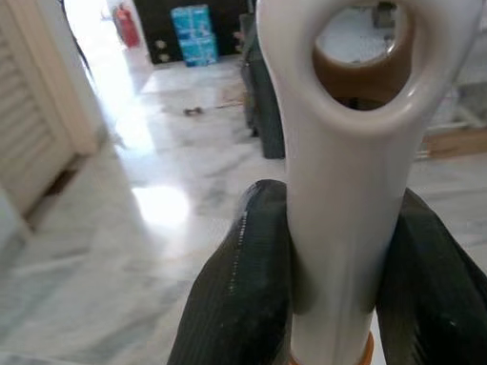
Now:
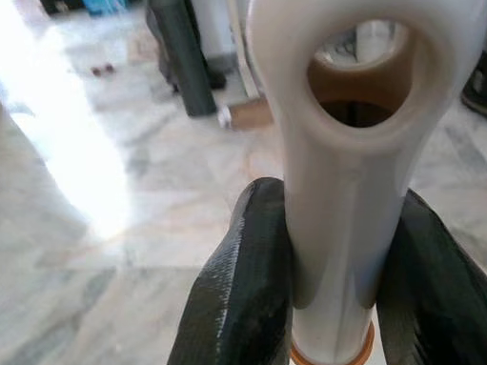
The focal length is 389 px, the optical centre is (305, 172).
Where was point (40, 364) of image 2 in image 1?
[120, 354]
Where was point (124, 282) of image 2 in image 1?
hidden
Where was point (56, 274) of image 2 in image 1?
[139, 279]
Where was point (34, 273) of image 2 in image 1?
[122, 275]
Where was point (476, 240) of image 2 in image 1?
out of view
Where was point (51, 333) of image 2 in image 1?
[131, 329]
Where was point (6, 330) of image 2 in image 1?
[95, 320]
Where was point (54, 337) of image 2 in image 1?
[133, 333]
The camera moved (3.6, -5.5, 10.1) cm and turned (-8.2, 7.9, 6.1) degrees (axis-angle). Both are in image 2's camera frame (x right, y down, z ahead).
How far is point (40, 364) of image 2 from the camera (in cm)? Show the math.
Same point in image 1: (120, 354)
Lens distortion: small
With the camera's turn undone = (120, 354) rotated by (8.2, -7.9, -6.1) degrees = (82, 322)
Shift in x = 82 - 40 = 42 px
Pixels from centre = 82 - 305 = -223 px
Depth = (focal length * move right - pixels from centre * move ahead) / shift = (389 * 3.6 - (-223) * 10.1) / 42 = (1400.4 - (-2252.3)) / 42 = 3652.7 / 42 = 87.0 cm
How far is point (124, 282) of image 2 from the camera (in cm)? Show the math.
Same point in image 1: hidden, so can't triangulate
Depth ~ 102.2 cm
